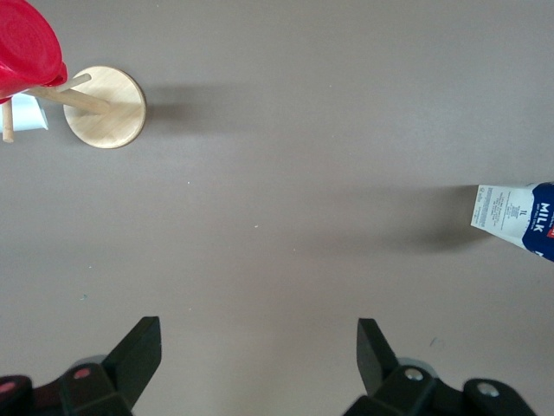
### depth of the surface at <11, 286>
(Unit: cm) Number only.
57.7

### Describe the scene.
A plain grey surface is seen from above, with black gripper fingers at the bottom corners. At the upper left are a red plastic object, a wooden piece with a round base and something white, all close together. A blue and white milk carton is partly in view at the right edge.

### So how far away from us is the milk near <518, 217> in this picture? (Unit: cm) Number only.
47.5

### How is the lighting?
Dim and soft, with blurry shadows.

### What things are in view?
A milk carton, a red plastic object, a wooden piece with a round base, a white object and black gripper fingers.

